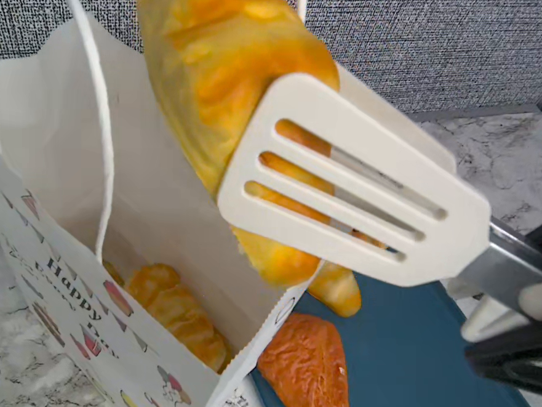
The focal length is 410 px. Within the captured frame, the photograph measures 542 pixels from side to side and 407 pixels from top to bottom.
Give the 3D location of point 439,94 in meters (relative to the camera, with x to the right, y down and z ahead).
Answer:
(0.277, -0.171, 0.782)

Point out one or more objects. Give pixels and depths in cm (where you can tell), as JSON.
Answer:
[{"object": "thin cord handles", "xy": [97, 76]}, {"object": "paper bag", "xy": [61, 281]}, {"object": "wrinkled reddish triangle", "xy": [307, 384], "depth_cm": 39.0}, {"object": "glossy golden croissant", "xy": [215, 32], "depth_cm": 13.5}]

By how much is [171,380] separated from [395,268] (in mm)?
118

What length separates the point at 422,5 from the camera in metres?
0.634

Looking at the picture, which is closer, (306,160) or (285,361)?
(306,160)

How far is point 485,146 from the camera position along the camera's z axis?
0.747 metres

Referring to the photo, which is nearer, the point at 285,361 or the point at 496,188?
the point at 285,361

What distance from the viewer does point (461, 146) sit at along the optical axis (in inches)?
28.97

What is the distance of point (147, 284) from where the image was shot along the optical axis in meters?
0.361

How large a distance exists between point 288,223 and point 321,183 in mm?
17

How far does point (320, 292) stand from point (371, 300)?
7.2 cm

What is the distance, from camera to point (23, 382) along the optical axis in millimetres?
353

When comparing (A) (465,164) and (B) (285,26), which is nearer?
(B) (285,26)

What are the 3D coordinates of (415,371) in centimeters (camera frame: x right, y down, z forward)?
(15.1, 17.2, 47.3)

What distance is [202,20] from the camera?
137 mm

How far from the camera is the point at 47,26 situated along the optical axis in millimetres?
445

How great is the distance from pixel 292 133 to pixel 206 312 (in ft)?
0.917

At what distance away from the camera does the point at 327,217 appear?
0.514ft
